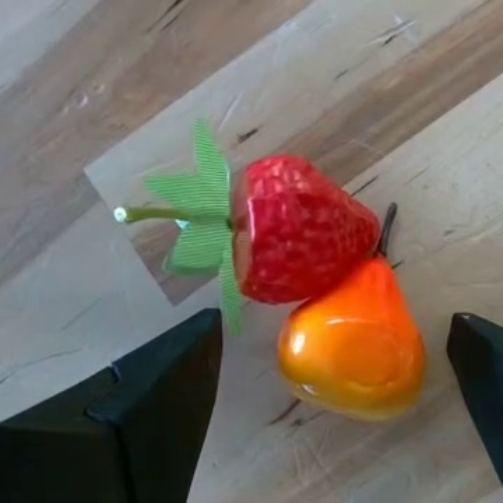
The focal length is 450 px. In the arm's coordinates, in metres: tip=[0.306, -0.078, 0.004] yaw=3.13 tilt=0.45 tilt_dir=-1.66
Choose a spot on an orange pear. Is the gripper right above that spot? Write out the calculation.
Orange pear: pixel (354, 351)
Spot straight below the gripper: (335, 333)
Gap right in the picture ≈ 0.000 m
Gap up in the picture ≈ -0.001 m
Picture right, in the arm's axes = (cos(yaw), sin(yaw)) = (cos(3.13), sin(3.13)) = (-1.000, 0.012)
Picture up, in the arm's axes = (-sin(yaw), cos(yaw)) = (-0.012, -1.000)
Move = gap right × picture right + gap up × picture up = 0.000 × (-1.000, 0.012) + (-0.001) × (-0.012, -1.000) = (0.000, 0.001) m
Target = tip + move = (0.306, -0.078) + (0.000, 0.001) = (0.306, -0.077) m
Length of the move = √(0.000² + 0.001²) = 0.001 m
Lined up (within 0.02 m)? 0.001 < 0.02, so yes
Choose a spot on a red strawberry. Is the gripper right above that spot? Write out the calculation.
Red strawberry: pixel (305, 231)
Spot straight below the gripper: (335, 333)
Gap right in the picture ≈ -0.009 m
Gap up in the picture ≈ 0.022 m
Picture right, in the arm's axes = (cos(yaw), sin(yaw)) = (cos(3.13), sin(3.13)) = (-1.000, 0.012)
Picture up, in the arm's axes = (-sin(yaw), cos(yaw)) = (-0.012, -1.000)
Move = gap right × picture right + gap up × picture up = -0.009 × (-1.000, 0.012) + 0.022 × (-0.012, -1.000) = (0.009, -0.022) m
Target = tip + move = (0.306, -0.078) + (0.009, -0.022) = (0.315, -0.100) m
Length of the move = √(0.009² + (-0.022)²) = 0.024 m
Lined up (within 0.02 m)? 0.024 ≥ 0.02, so no
